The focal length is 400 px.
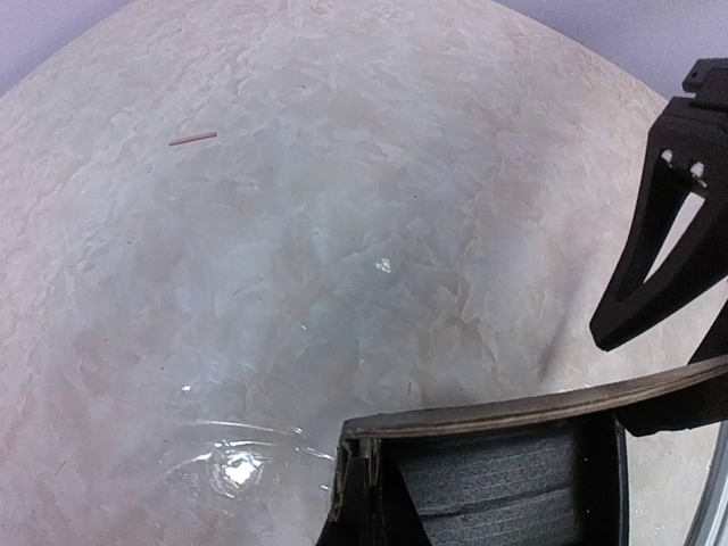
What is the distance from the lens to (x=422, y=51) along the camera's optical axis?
1.045ft

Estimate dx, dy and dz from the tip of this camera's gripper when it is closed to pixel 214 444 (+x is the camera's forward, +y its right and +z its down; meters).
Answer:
(0.078, -0.074, 0.031)

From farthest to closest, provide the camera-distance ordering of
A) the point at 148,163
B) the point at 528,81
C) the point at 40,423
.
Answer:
the point at 528,81, the point at 148,163, the point at 40,423

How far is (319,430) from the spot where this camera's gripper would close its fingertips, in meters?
0.092

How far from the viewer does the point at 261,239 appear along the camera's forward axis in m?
0.223

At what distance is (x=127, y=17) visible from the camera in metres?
0.336

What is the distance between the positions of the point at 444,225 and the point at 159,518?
22.4cm

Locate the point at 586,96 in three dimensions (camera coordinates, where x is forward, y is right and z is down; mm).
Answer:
(320, 212, -170)

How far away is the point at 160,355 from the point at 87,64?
12.72 inches

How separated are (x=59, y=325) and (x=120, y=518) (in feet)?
0.376

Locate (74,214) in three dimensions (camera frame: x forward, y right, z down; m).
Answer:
(0.220, -0.196, -0.040)

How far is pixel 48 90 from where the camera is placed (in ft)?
0.912

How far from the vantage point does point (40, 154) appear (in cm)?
24.2

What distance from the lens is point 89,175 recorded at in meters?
0.235

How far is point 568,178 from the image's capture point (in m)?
0.266

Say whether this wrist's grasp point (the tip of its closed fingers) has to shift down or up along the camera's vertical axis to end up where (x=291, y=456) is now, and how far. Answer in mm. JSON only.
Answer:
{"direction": "down", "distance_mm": 35}

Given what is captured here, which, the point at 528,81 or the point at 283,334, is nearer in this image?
the point at 283,334

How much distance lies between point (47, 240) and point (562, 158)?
376mm

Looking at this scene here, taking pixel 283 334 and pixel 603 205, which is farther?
pixel 603 205

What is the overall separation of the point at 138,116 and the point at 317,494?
11.37 inches

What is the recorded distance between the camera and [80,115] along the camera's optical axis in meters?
0.262

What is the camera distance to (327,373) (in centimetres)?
19.3

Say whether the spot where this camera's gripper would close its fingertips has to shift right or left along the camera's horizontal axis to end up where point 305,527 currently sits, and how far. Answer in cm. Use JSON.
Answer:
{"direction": "left", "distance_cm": 2.9}

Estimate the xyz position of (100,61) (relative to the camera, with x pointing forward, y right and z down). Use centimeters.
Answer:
(29.6, -26.0, -20.8)

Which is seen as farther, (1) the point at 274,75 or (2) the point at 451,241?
(1) the point at 274,75

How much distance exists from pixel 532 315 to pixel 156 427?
0.211 m

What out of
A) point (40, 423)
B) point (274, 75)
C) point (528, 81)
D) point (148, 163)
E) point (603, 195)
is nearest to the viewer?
point (40, 423)
